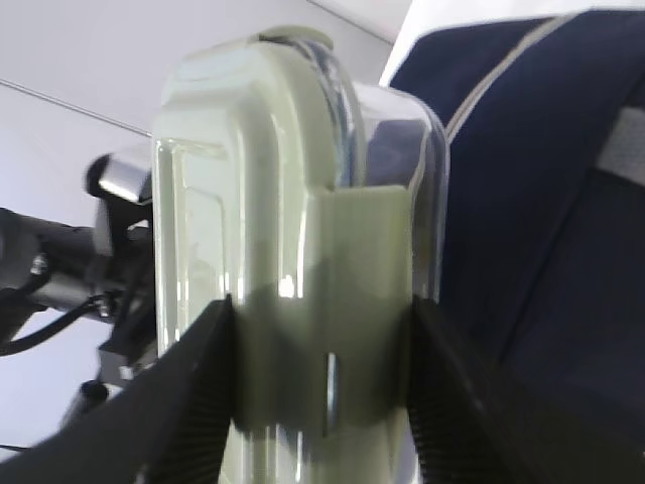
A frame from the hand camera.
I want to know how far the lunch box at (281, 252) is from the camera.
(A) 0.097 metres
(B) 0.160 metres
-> A
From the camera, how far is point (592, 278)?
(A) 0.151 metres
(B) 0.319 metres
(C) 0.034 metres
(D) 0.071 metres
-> A
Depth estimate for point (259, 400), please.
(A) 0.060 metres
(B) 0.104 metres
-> B
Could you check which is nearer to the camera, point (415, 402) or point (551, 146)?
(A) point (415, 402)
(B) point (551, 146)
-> A
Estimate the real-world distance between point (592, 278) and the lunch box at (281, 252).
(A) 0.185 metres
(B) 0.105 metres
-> B
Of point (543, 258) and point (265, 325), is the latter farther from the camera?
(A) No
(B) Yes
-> A
